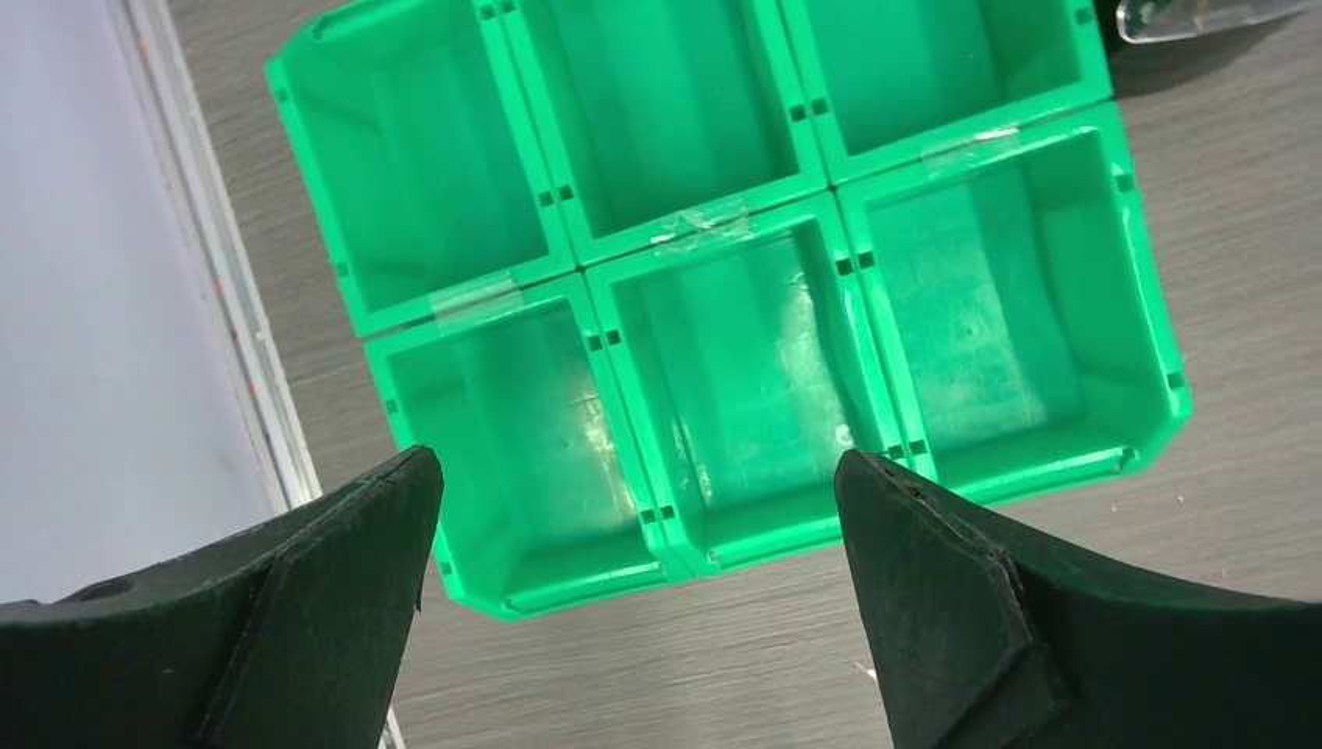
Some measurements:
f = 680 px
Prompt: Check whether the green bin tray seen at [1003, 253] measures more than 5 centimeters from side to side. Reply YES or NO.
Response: YES

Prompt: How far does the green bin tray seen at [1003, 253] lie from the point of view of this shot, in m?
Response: 0.364 meters

